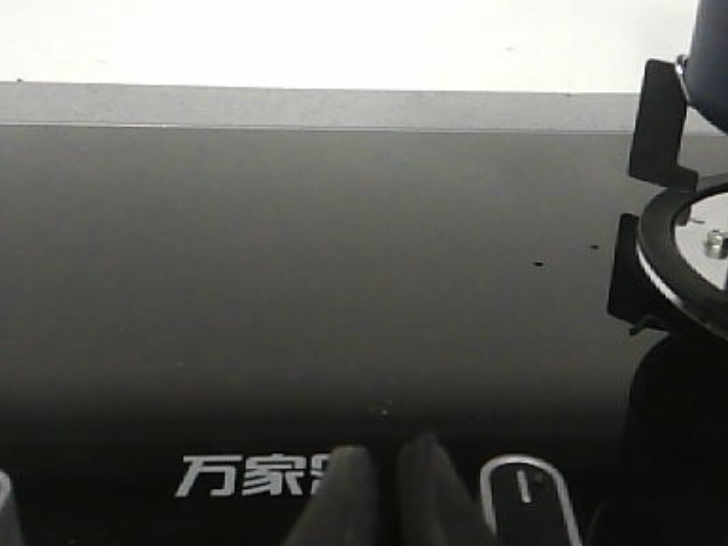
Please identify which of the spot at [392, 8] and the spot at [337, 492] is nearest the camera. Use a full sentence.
The nearer to the camera, of the spot at [392, 8] and the spot at [337, 492], is the spot at [337, 492].

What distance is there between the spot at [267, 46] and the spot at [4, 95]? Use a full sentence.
distance from the spot at [267, 46] to the spot at [4, 95] is roughly 14.8 cm

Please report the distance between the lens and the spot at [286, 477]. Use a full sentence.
The scene depth at the spot at [286, 477] is 23.3 cm.

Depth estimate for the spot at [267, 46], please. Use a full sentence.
Along the camera's viewing axis, the spot at [267, 46] is 54.2 cm out.

